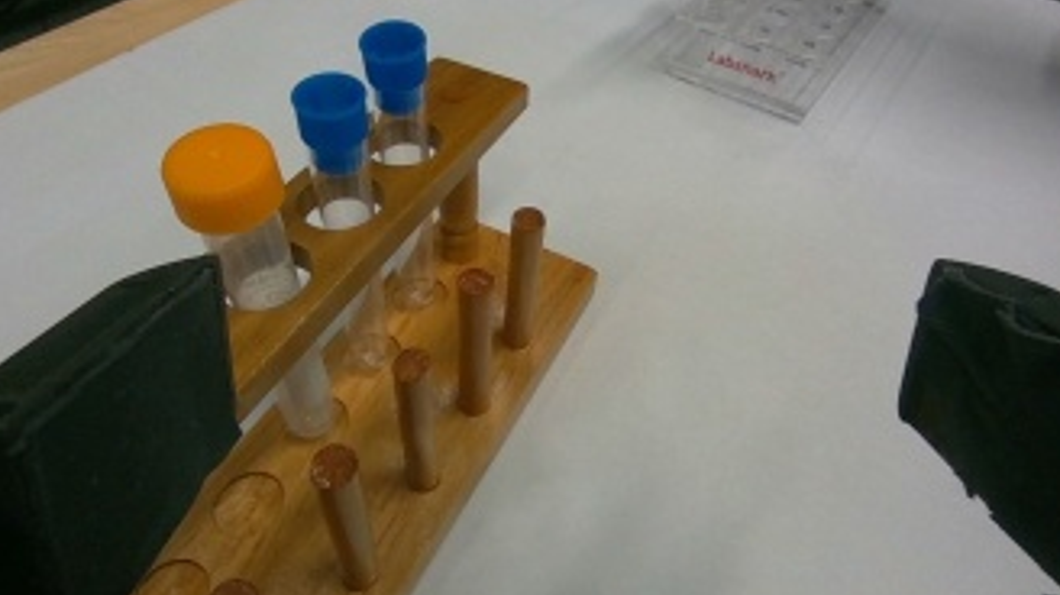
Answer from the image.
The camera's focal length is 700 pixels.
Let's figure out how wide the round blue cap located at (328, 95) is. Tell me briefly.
The round blue cap located at (328, 95): about 1.5 centimeters.

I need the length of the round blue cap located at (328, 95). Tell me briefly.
Probably 2.2 centimeters.

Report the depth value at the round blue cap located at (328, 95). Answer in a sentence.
That's 15.5 centimeters.

